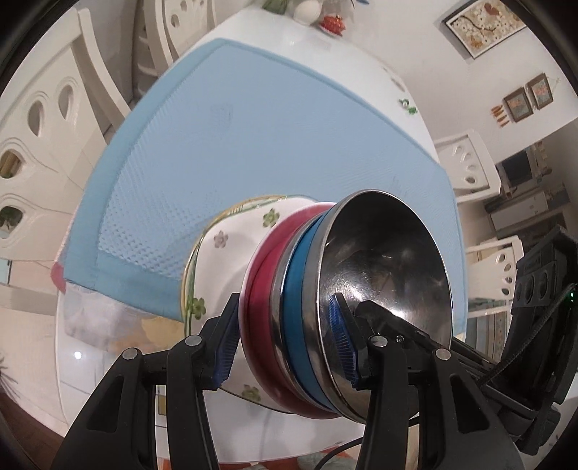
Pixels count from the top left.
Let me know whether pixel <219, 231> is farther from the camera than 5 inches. Yep.
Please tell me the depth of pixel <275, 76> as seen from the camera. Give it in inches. 12.6 inches.
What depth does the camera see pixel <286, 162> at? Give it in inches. Roughly 10.8 inches.
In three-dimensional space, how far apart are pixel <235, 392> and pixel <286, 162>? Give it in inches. Approximately 10.2 inches.
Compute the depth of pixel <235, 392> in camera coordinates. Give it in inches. About 5.4 inches.
